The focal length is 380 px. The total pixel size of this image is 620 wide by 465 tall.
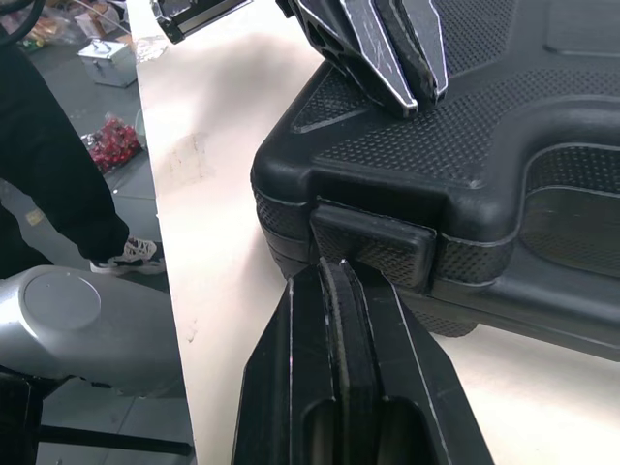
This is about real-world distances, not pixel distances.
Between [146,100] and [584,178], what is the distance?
25.1cm

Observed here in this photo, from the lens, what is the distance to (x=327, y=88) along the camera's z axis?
4.32 inches

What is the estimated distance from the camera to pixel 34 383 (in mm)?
273

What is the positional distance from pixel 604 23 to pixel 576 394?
0.110 meters

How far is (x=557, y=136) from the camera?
0.097m

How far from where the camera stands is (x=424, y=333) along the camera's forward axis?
0.223ft

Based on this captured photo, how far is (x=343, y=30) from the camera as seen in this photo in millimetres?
97

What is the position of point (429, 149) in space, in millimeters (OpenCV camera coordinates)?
(28, -19, 90)

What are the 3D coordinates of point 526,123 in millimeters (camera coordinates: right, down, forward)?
(55, -27, 96)

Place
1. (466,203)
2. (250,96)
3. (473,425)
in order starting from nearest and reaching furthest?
1. (473,425)
2. (466,203)
3. (250,96)

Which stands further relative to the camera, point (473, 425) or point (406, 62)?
point (406, 62)

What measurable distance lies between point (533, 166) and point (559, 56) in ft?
0.116

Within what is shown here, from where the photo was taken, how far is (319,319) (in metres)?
0.068

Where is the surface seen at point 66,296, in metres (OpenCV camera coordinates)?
(-0.186, 0.050, 0.293)

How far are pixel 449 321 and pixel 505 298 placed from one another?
0.074 ft

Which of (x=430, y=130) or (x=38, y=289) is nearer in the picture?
(x=430, y=130)

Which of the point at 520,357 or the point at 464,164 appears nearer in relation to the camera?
the point at 464,164

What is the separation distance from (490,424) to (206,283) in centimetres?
10.9

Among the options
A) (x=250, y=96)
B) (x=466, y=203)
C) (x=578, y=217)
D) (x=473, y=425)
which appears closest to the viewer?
(x=473, y=425)

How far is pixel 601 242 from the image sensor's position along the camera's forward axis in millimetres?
111

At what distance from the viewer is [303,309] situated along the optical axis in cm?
7.1

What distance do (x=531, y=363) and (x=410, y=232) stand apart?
66mm

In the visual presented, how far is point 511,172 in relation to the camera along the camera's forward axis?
8.7 cm
